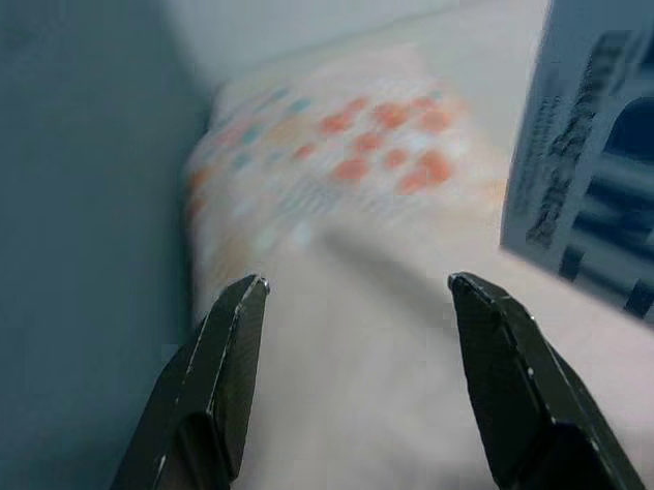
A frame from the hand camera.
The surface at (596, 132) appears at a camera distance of 168 millimetres.
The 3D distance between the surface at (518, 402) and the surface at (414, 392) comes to 212 millimetres.
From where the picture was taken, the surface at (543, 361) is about 74 millimetres away.
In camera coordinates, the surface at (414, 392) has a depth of 273 millimetres.
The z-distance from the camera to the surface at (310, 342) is 307 millimetres.
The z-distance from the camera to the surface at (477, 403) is 90 millimetres.
